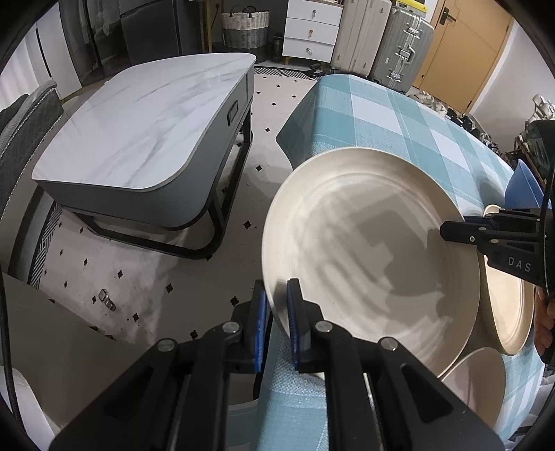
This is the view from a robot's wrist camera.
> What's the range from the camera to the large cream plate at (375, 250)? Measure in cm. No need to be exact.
15 cm
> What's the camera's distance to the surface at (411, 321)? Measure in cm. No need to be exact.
13 cm
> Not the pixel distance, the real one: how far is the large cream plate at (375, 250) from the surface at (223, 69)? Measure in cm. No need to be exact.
59 cm
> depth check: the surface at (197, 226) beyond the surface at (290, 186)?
Yes
